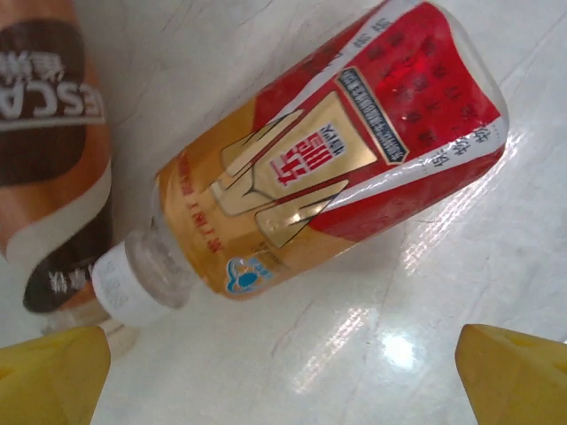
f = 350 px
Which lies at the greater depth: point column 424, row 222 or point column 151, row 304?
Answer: Point column 424, row 222.
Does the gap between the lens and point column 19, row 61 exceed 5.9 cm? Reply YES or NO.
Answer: YES.
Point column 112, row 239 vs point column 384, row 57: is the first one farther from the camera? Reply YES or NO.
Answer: YES.
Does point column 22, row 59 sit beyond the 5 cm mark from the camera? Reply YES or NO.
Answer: YES.
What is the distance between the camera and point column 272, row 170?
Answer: Roughly 9.0 cm.
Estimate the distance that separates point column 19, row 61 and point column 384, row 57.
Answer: Roughly 10.2 cm.
